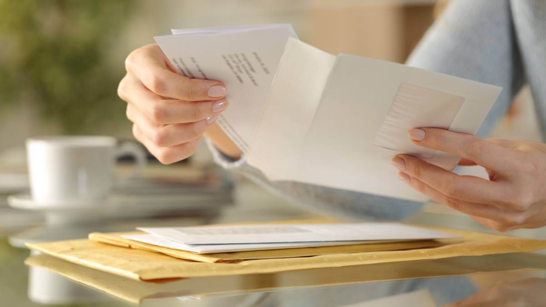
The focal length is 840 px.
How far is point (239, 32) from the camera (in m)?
0.543
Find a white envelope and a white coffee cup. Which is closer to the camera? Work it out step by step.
White envelope: at (295, 233), depth: about 58.0 cm
White coffee cup: at (75, 168), depth: about 81.0 cm
Depths: 58.0 < 81.0
Closer to the camera: white envelope
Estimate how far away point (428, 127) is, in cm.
57.7
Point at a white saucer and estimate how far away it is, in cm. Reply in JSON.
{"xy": [53, 206], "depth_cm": 78.4}
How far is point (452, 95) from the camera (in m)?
0.552
